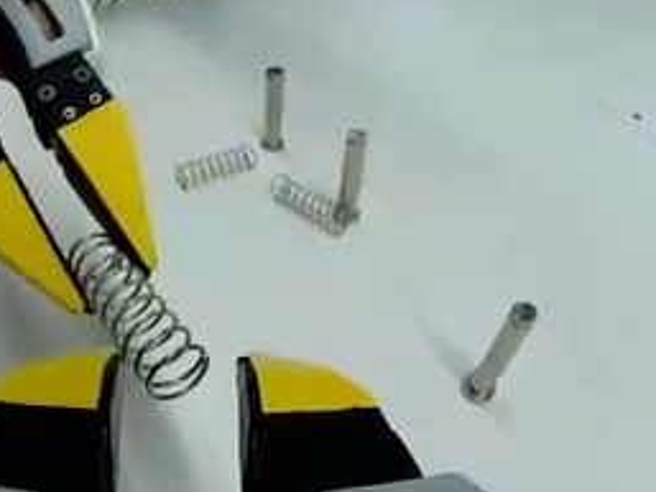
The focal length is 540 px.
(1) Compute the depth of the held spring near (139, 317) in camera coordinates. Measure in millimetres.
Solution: 127 mm.
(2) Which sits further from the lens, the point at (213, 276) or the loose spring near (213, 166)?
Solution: The loose spring near (213, 166).
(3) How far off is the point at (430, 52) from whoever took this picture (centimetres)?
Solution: 51.0 cm.
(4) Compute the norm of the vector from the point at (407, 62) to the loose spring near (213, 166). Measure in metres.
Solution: 0.245 m.
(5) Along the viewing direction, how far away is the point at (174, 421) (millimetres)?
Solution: 221 mm.
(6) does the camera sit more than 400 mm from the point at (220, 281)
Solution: Nope.
